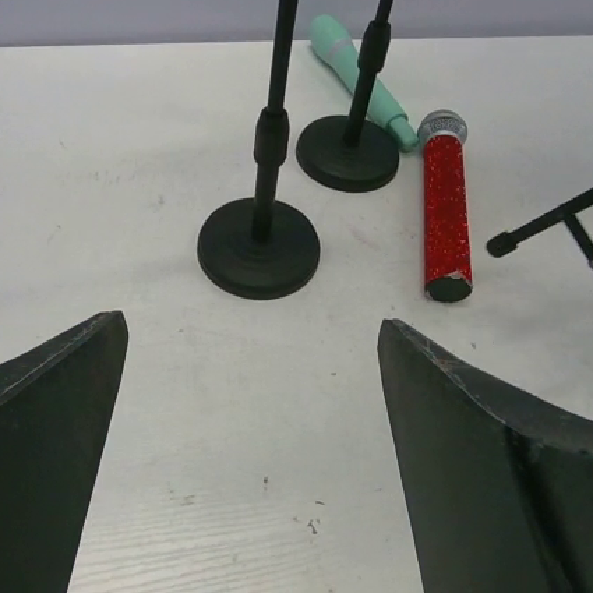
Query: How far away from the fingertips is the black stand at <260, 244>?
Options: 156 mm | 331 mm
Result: 331 mm
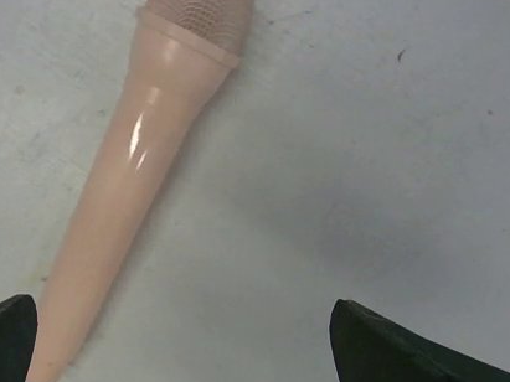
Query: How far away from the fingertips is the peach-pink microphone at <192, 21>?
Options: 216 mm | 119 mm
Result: 119 mm
